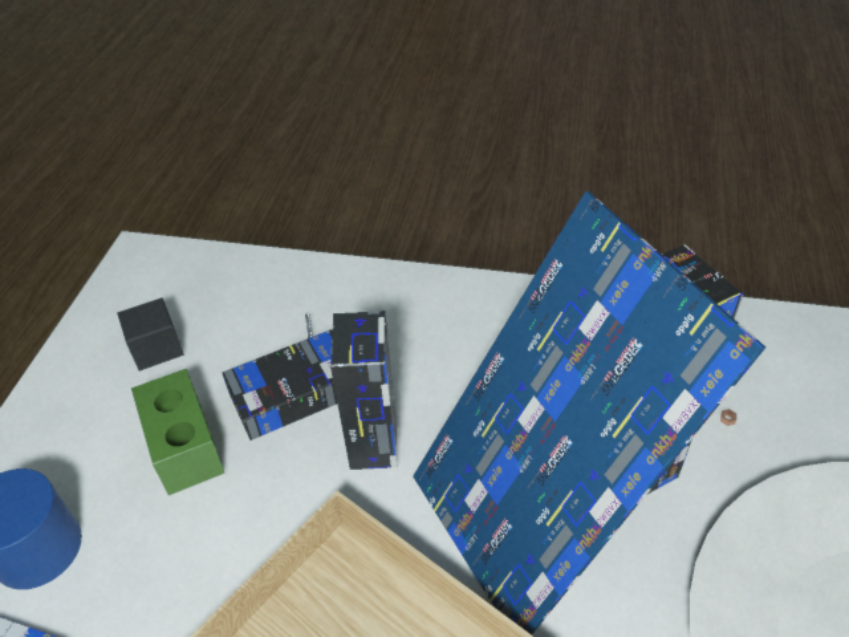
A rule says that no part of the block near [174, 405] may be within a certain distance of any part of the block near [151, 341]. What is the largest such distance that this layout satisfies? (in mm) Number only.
46
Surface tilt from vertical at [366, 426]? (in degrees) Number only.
0
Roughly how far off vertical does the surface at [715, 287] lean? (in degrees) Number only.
90
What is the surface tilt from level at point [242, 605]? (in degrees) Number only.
90
